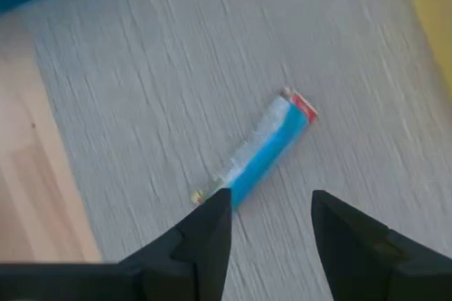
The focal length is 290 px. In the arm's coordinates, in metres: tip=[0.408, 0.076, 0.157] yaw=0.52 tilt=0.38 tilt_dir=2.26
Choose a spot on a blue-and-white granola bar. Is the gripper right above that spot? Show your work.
Blue-and-white granola bar: at (259, 151)
Going straight down, the gripper lands at: (272, 176)
Error right in the picture ≈ -0.011 m
Error up in the picture ≈ 0.021 m
Picture right, in the arm's axes = (cos(yaw), sin(yaw)) = (cos(0.52), sin(0.52)) = (0.868, 0.497)
Picture up, in the arm's axes = (-sin(yaw), cos(yaw)) = (-0.497, 0.868)
Move = error right * picture right + error up * picture up = -0.011 * (0.868, 0.497) + 0.021 * (-0.497, 0.868) = (-0.020, 0.013) m
Goal = tip + move = (0.408, 0.076) + (-0.020, 0.013) = (0.388, 0.089) m
Distance to move = sqrt((-0.020)^2 + 0.013^2) = 0.024 m
Lined up (within 0.02 m)? 0.024 >= 0.02, so no
